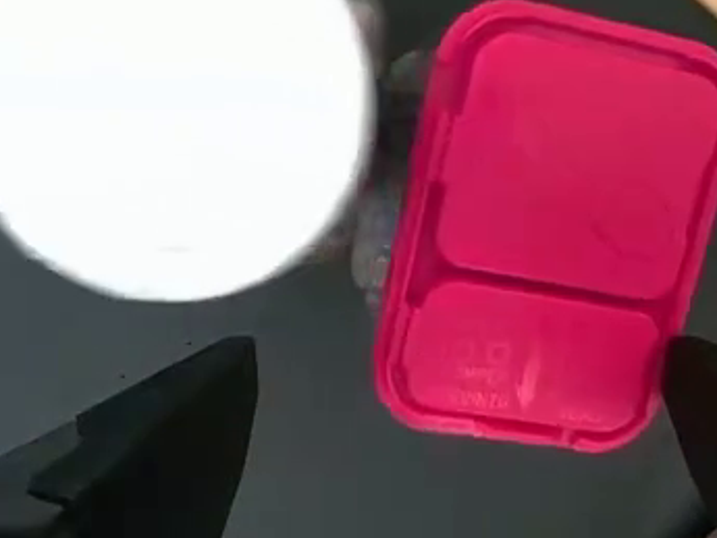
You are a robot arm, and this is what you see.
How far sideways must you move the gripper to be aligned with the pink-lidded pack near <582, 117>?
right 0.017 meters
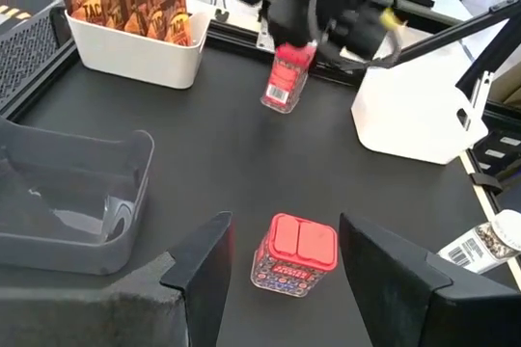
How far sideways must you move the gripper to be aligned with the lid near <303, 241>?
right 0.032 meters
